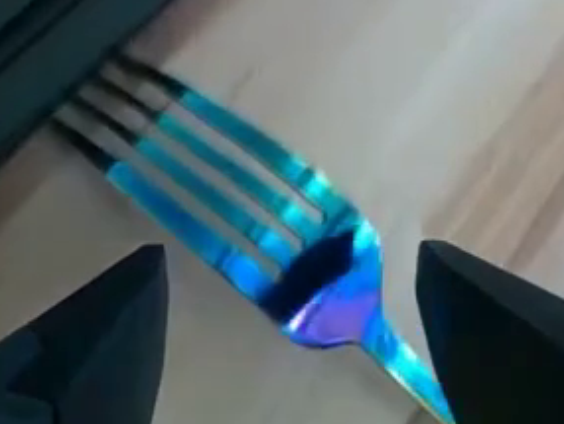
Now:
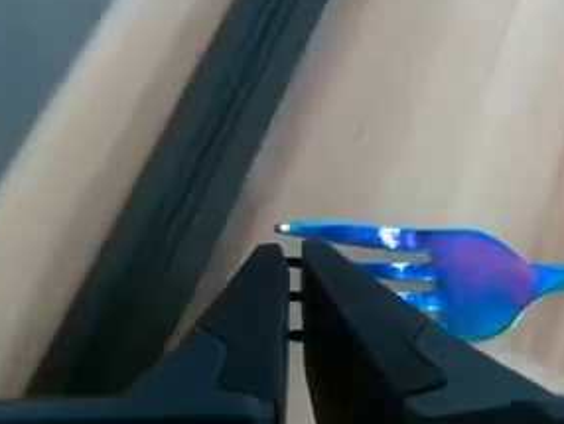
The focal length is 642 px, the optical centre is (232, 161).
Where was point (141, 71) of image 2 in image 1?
out of view
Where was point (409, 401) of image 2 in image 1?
on the gripper
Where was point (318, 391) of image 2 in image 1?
on the gripper
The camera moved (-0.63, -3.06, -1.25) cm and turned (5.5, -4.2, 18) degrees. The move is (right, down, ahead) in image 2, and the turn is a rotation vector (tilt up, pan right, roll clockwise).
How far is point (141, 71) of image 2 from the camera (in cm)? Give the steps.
Same point in image 1: out of view, so can't triangulate
Depth by eye: about 14.0 cm
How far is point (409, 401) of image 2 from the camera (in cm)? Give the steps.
Same point in image 1: it moves with the camera, so can't triangulate
Depth by eye: about 5.8 cm
